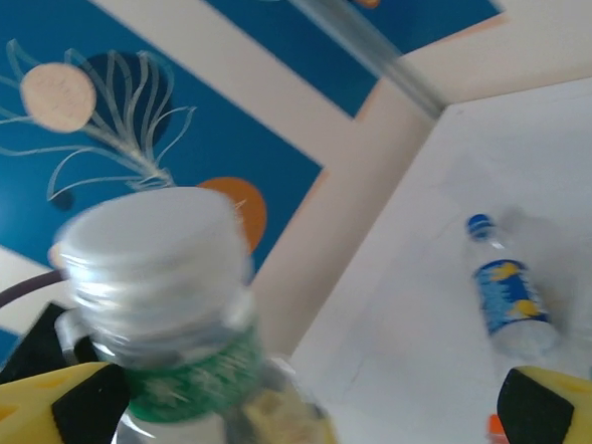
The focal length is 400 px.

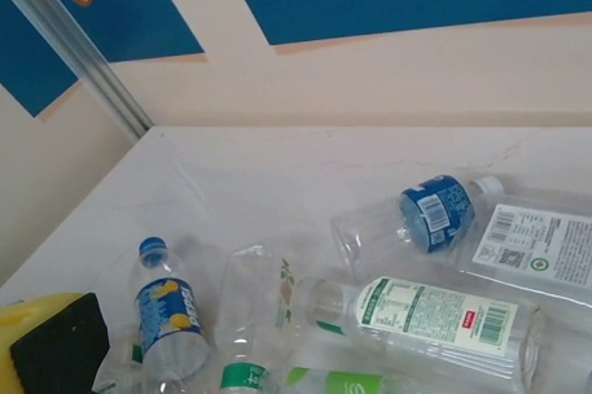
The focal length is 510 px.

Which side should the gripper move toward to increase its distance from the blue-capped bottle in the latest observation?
Right.

